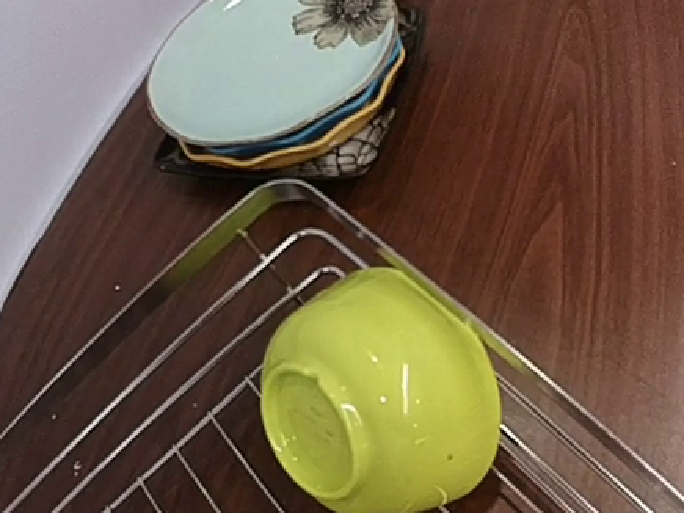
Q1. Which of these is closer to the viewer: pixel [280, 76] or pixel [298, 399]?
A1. pixel [298, 399]

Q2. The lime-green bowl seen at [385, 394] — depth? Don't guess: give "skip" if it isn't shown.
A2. about 17.8 cm

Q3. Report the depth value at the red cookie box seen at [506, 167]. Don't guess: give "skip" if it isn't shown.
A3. skip

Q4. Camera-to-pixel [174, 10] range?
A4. about 58.4 cm

